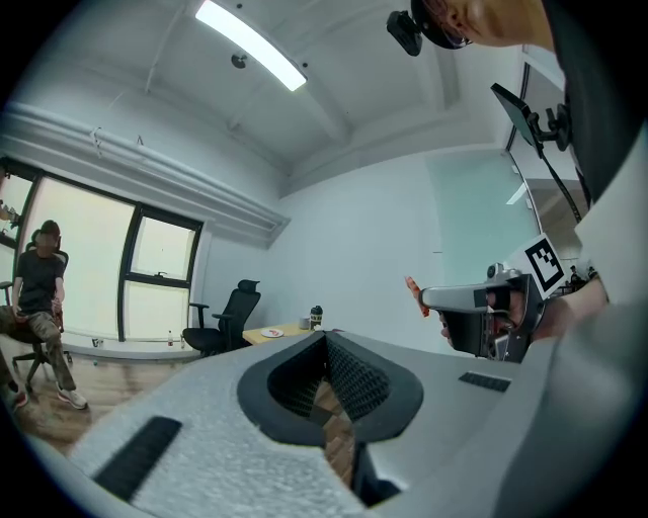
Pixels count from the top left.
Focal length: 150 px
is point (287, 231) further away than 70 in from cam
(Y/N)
Y
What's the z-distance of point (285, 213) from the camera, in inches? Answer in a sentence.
Point (285, 213) has a depth from the camera of 95.1 in.
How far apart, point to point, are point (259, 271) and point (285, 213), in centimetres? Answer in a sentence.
From point (259, 271) to point (285, 213) it is 103.1 cm.
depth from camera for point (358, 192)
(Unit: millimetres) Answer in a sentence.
From the viewpoint of this photo, point (358, 192) is 1673 mm away.
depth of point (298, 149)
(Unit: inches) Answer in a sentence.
In camera coordinates, point (298, 149) has a depth of 93.4 in.
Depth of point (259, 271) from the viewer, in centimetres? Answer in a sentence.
Measured from the camera, point (259, 271) is 237.6 cm away.
